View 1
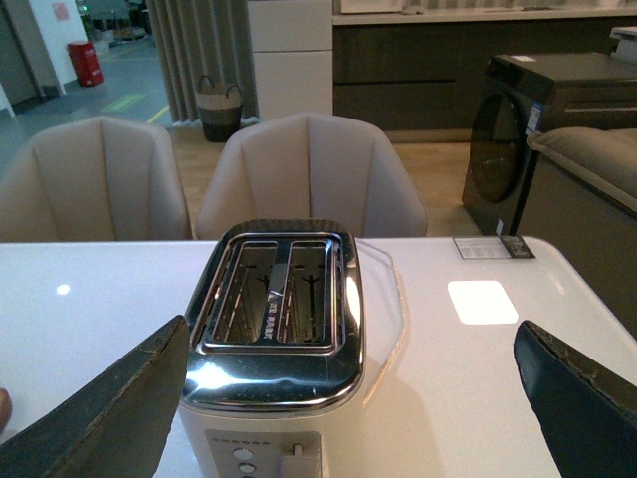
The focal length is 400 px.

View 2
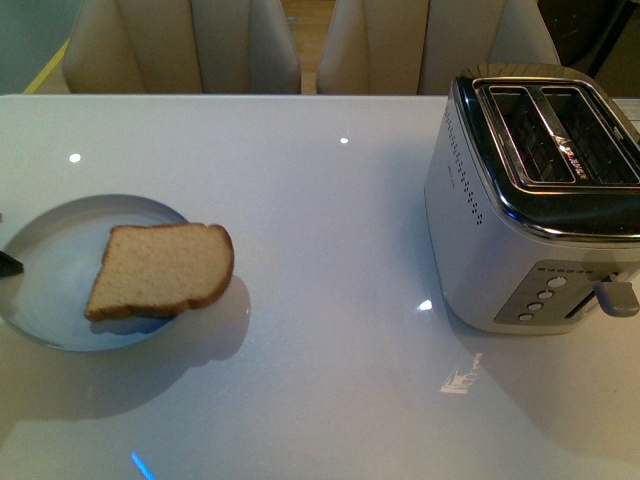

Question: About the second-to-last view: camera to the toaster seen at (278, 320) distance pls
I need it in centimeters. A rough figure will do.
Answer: It's 34 cm away.

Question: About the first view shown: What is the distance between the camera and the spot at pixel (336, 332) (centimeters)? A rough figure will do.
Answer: 32 cm or so.

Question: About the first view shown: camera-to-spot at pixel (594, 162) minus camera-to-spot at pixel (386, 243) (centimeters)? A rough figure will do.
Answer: Something like 52 cm.

